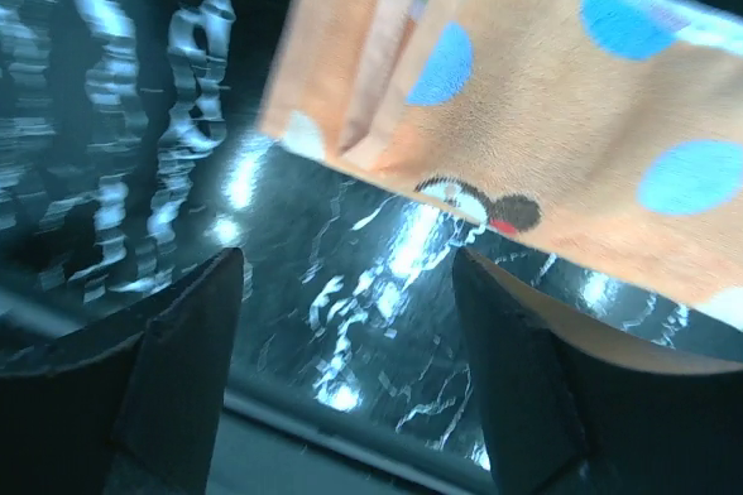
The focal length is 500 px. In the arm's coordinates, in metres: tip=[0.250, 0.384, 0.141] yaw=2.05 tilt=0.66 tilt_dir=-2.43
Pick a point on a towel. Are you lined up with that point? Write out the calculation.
Towel: pixel (466, 66)
Going straight down, the gripper lands at: (385, 188)
Gap right in the picture ≈ 0.038 m
Gap up in the picture ≈ 0.059 m
Picture right, in the arm's axes = (cos(yaw), sin(yaw)) = (cos(2.05), sin(2.05)) = (-0.461, 0.887)
Picture up, in the arm's axes = (-sin(yaw), cos(yaw)) = (-0.887, -0.461)
Move = gap right × picture right + gap up × picture up = 0.038 × (-0.461, 0.887) + 0.059 × (-0.887, -0.461) = (-0.070, 0.007) m
Goal = tip + move = (0.250, 0.384) + (-0.070, 0.007) = (0.180, 0.391) m
Length of the move = √((-0.070)² + 0.007²) = 0.070 m
Lined up (within 0.02 m)? 0.070 ≥ 0.02, so no
